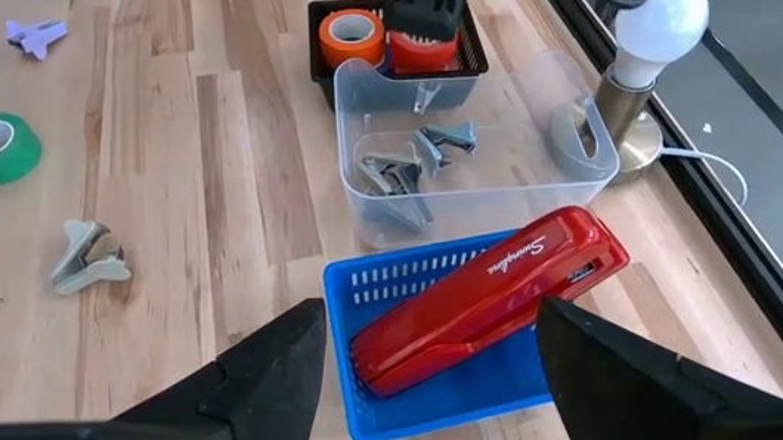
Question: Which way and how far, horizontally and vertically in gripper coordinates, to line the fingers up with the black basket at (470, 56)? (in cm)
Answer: 6.0 cm to the right; 5.1 cm up

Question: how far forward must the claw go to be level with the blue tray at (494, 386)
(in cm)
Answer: Roughly 17.3 cm

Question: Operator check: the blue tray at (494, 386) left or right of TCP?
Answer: Right

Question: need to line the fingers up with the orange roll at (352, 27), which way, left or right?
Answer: Left

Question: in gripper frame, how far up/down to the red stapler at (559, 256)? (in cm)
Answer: 4.2 cm down

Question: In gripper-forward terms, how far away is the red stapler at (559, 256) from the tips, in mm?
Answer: Roughly 128 mm

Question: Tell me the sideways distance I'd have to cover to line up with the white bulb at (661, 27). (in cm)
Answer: 17.0 cm to the right

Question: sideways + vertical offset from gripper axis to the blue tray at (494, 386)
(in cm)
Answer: 5.7 cm to the right; 15.7 cm down

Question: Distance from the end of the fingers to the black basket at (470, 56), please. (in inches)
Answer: Roughly 15.4 in

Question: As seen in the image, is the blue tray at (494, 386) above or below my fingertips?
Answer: Below

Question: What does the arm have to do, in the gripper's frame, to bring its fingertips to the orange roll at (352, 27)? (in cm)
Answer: 5.3 cm to the left; 7.8 cm up; 40.9 cm forward

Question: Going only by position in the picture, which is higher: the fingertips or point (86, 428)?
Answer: The fingertips

